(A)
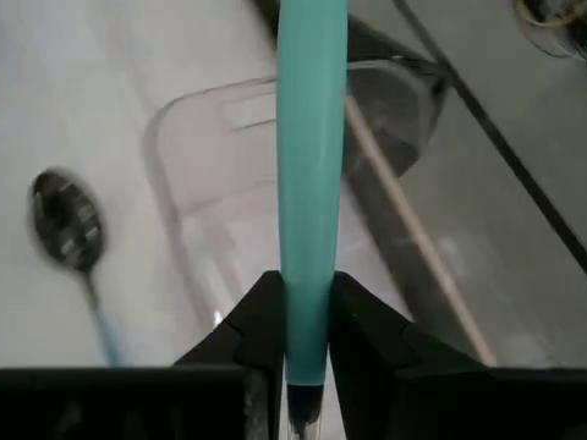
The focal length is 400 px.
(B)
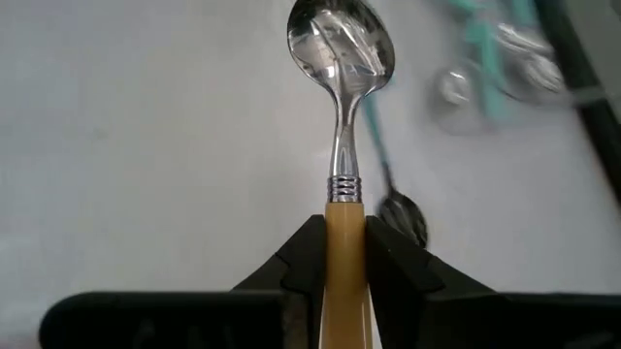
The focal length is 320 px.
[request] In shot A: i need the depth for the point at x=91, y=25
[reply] The point at x=91, y=25 sits about 13.0 inches away.
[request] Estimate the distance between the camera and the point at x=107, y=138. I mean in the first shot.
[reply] Close to 11.5 inches.
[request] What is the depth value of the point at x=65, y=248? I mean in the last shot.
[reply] Around 11.3 inches.
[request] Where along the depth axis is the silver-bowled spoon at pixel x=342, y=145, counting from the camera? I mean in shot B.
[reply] It's 4.2 inches away.
